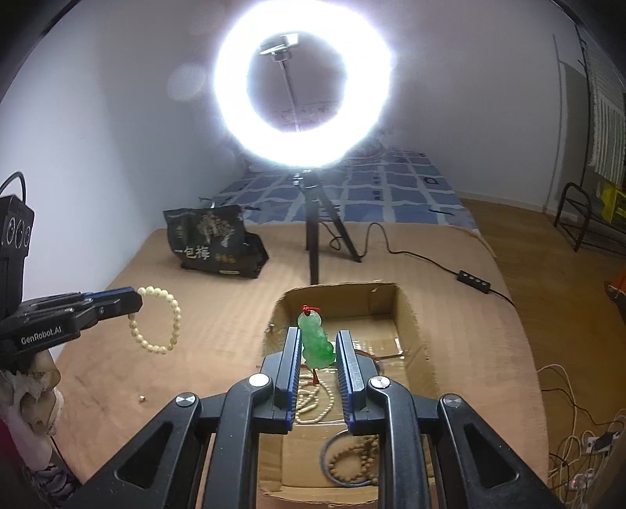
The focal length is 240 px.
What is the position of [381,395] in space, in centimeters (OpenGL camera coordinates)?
(2.1, -4.0, -6.8)

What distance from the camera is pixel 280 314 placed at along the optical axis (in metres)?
0.32

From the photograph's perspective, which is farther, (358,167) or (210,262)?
(358,167)

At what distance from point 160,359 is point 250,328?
6.92 inches

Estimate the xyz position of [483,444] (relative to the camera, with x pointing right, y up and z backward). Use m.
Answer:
(0.048, -0.049, -0.041)

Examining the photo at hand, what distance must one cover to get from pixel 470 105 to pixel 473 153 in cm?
34.2

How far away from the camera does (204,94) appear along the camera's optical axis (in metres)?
0.78

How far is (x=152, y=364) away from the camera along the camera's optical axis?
1.054ft

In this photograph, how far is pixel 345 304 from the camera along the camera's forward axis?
1.140ft

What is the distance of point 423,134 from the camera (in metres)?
1.25

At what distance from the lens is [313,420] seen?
243 mm

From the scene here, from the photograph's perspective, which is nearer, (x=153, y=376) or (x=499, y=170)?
(x=153, y=376)

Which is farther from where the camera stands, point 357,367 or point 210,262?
point 210,262

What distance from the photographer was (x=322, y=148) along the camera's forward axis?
0.32 m

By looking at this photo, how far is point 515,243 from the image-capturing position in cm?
100.2

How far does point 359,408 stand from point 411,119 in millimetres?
1625

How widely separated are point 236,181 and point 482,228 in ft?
4.57

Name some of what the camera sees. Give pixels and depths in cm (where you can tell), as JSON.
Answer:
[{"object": "green jade pendant", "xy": [317, 341], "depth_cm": 12.5}, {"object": "open box", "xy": [411, 325], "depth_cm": 27.8}, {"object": "bracelet", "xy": [172, 313]}, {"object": "small silver bead", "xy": [143, 398], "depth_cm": 26.8}, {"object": "white necklace", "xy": [313, 403]}]
